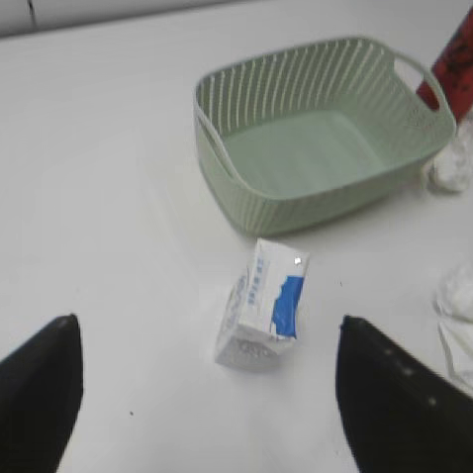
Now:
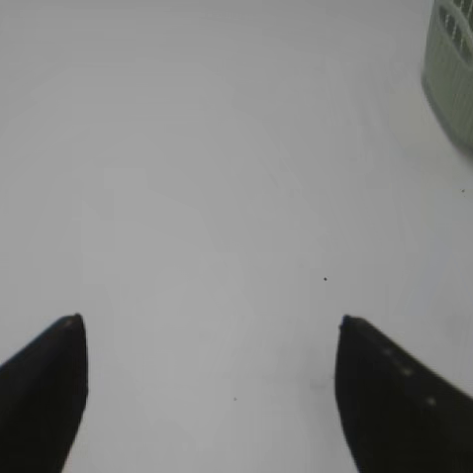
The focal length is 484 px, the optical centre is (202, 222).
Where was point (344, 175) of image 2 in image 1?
[138, 279]
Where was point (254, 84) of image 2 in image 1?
[27, 180]
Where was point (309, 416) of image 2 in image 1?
out of view
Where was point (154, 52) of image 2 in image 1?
out of view
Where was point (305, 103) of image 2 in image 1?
[86, 197]
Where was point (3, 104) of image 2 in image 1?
out of view
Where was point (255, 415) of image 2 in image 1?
out of view
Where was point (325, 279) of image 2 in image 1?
[133, 410]
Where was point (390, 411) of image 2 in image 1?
on the gripper
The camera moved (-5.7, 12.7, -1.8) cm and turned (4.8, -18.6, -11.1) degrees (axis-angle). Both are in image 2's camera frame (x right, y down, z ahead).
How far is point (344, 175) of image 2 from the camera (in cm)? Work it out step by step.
In image 1: (138, 279)
Lens distortion: small
With the camera's turn undone = (138, 279) rotated by (-4.8, 18.6, 11.1) degrees = (282, 323)
Shift in y = 323 - 175 = 148 px
Pixels from centre = 323 - 222 = 101 px
Depth = (focal length * move down - pixels from centre * move ahead) / shift = (484 * 12.7 - 101 * (-1.8)) / 148 = (6146.8 - (-181.8)) / 148 = 6328.6 / 148 = 42.8 cm
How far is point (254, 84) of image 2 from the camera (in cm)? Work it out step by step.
In image 1: (27, 180)
Lens distortion: small
With the camera's turn undone = (27, 180) rotated by (-4.8, 18.6, 11.1) degrees = (197, 206)
Shift in y = 206 - 84 = 122 px
Pixels from centre = 206 - 222 = -16 px
Depth = (focal length * move down - pixels from centre * move ahead) / shift = (484 * 12.7 - (-16) * (-1.8)) / 122 = (6146.8 - 28.8) / 122 = 6118 / 122 = 50.1 cm
